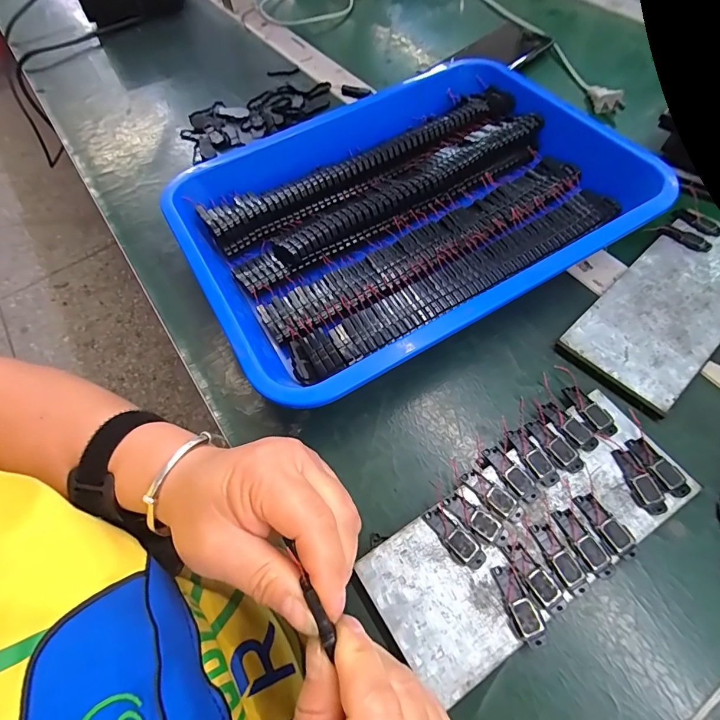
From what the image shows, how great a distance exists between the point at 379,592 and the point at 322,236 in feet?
0.824

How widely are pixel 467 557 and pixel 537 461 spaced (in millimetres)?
73

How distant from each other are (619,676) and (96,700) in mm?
246

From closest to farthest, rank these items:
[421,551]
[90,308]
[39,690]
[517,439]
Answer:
1. [39,690]
2. [421,551]
3. [517,439]
4. [90,308]

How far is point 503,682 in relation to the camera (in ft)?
0.687

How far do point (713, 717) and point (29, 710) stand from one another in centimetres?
30.3

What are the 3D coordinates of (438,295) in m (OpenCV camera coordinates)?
(0.060, -0.049, 0.313)

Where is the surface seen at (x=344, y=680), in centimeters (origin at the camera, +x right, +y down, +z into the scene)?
(-0.6, 12.0, 15.3)

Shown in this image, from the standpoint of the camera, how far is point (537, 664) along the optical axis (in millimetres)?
213

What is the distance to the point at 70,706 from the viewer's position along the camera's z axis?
0.162 metres

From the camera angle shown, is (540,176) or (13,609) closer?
(13,609)

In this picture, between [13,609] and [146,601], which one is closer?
[13,609]

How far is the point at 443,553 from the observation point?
0.766 ft

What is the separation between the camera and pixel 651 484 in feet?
0.794

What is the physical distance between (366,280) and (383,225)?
0.061 meters

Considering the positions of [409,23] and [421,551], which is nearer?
[421,551]

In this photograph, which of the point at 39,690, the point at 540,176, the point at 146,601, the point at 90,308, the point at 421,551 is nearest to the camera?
the point at 39,690

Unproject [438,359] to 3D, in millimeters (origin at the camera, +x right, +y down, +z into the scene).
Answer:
(58, -1, 303)

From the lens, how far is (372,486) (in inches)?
10.32

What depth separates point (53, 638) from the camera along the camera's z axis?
169 mm

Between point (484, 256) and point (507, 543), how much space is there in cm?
21.1

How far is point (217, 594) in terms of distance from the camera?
26.7cm

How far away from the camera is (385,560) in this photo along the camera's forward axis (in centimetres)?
23.2
